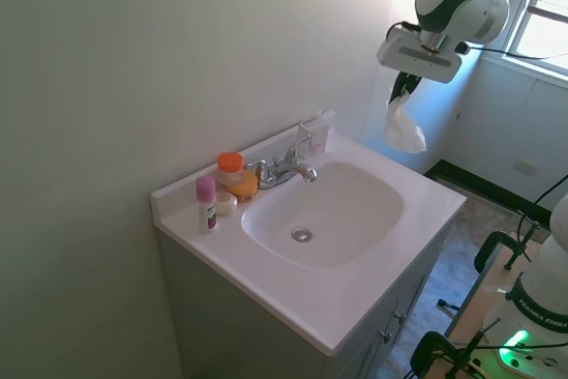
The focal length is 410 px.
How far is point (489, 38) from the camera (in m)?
0.783
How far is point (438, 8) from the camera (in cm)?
71.2
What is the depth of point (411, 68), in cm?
93.0
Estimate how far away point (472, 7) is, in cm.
72.4
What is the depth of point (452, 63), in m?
0.938
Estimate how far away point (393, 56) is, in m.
0.899
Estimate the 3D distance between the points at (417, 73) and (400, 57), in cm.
6.3
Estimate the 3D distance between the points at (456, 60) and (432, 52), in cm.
7.5
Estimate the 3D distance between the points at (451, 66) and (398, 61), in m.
0.133
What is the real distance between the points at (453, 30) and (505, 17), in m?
0.100
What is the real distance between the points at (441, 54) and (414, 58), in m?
0.061
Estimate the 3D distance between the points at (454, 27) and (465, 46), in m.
0.167
